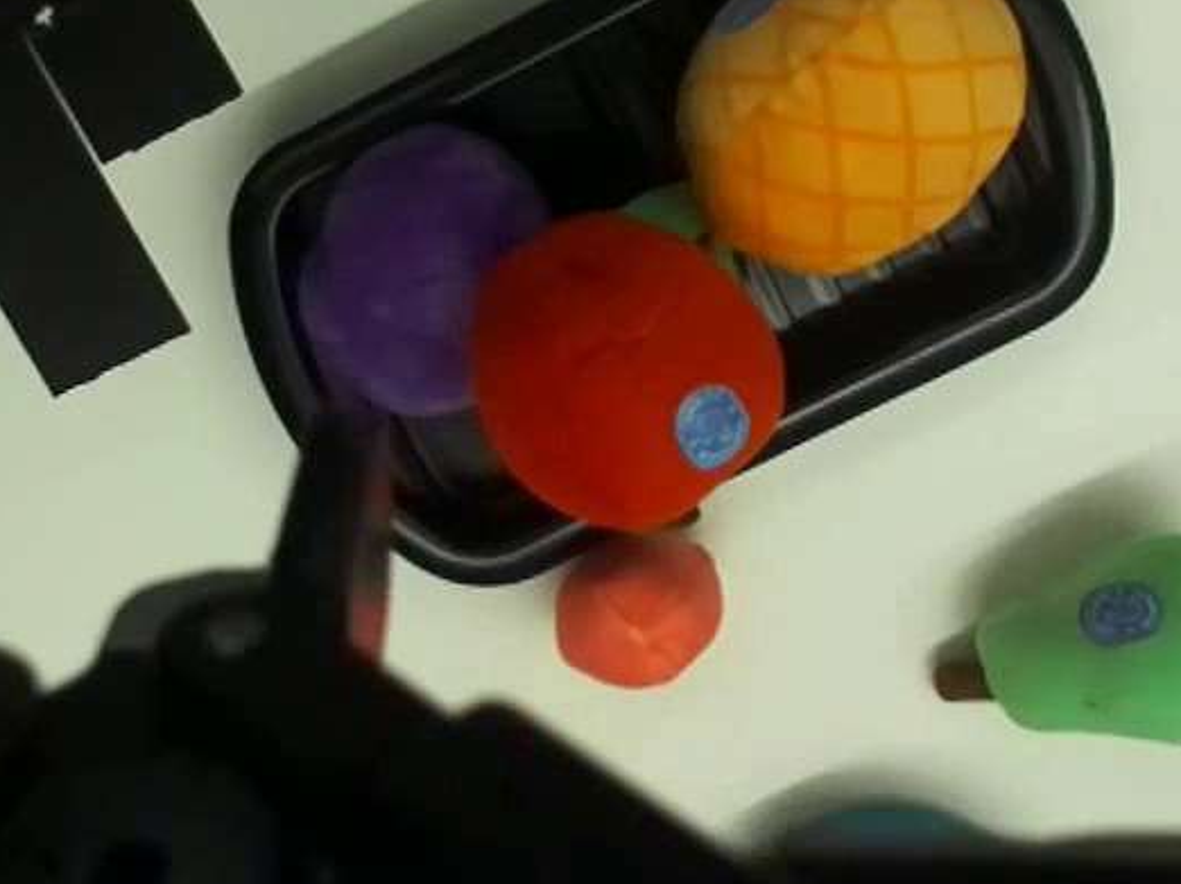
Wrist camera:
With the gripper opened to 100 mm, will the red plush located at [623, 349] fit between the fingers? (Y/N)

Y

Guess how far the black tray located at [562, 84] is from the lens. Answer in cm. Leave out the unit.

48.7

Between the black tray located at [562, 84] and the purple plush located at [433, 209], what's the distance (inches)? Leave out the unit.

2.5

